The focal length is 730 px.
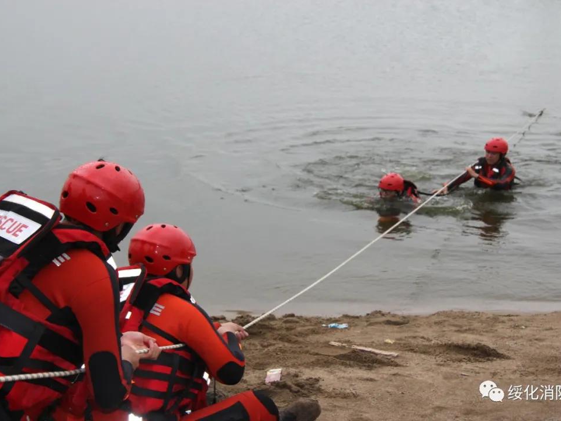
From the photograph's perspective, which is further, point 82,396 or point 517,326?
point 517,326

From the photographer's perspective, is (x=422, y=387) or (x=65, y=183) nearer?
(x=65, y=183)

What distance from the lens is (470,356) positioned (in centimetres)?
644

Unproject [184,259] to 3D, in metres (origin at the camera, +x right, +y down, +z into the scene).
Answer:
(-0.59, 0.30, 4.50)

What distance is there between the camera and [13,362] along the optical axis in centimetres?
304

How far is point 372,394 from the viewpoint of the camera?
5.52 m

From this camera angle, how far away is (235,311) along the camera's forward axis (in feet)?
29.1

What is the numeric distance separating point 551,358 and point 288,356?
7.31 feet

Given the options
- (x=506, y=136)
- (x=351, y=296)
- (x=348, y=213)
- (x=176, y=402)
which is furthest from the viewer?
(x=506, y=136)

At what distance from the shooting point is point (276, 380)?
5.72 metres

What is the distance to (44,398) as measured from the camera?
10.6 feet

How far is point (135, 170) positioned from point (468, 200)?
6.74m

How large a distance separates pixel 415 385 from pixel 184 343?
2375 millimetres

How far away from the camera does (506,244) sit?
11.7 m

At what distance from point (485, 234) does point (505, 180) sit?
7.65ft

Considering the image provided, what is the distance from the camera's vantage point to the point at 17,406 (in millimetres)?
3163

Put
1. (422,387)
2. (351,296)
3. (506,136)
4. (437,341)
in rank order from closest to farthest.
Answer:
(422,387) → (437,341) → (351,296) → (506,136)

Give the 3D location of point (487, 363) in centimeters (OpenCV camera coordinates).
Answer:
(174, 129, 621)

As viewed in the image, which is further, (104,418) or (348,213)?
(348,213)

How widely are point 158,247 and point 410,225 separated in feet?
28.8

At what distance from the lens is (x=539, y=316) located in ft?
26.6

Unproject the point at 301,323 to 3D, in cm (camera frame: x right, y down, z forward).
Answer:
(22, 119, 775)

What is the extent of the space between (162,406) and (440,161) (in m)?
14.1
